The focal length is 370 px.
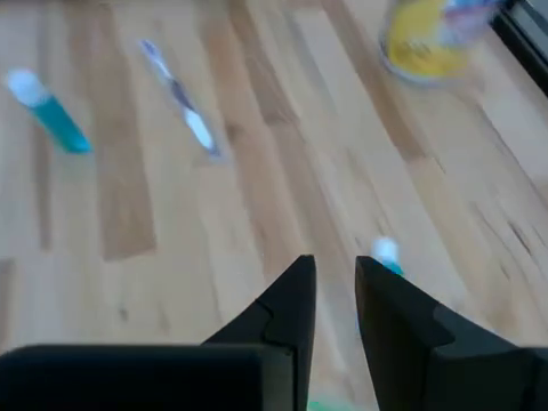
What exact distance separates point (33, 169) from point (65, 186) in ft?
0.13

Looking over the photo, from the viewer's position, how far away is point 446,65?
0.42 meters

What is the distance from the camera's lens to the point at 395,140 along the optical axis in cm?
40.8

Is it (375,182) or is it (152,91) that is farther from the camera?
(152,91)

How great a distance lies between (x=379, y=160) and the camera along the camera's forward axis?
39.4 centimetres

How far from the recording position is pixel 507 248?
1.141ft

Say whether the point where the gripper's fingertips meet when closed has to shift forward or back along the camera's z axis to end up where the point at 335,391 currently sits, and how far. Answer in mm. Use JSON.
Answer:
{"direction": "forward", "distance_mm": 181}

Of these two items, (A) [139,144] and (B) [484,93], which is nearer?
(A) [139,144]

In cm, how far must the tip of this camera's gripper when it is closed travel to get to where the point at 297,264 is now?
1.7

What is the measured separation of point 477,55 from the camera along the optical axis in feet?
1.57

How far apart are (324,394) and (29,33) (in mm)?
529

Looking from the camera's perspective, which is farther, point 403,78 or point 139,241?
point 403,78

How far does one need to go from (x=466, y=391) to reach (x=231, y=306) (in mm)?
289

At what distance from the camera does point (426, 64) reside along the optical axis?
1.372ft

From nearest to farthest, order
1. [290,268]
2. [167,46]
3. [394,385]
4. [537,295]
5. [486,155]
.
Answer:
[394,385] → [290,268] → [537,295] → [486,155] → [167,46]

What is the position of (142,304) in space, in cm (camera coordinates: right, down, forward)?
(-11.1, 8.4, 32.1)

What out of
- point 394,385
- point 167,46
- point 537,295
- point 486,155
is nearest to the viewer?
point 394,385

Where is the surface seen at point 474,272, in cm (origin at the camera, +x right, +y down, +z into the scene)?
(18.9, 6.3, 33.6)

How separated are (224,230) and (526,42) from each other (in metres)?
0.47

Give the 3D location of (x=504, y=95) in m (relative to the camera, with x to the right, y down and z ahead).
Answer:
(0.289, -0.138, 0.445)

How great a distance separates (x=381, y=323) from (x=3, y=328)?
34.3 centimetres

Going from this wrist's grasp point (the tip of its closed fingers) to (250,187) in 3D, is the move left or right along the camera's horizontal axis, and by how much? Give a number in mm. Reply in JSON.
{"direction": "left", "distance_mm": 41}

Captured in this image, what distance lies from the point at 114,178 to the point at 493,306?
1.248 ft

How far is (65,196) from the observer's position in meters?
0.37

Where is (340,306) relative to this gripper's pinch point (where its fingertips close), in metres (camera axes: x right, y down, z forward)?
(0.040, 0.069, 0.213)

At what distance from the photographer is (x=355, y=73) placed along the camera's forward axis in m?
0.46

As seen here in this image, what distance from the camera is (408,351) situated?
0.210 feet
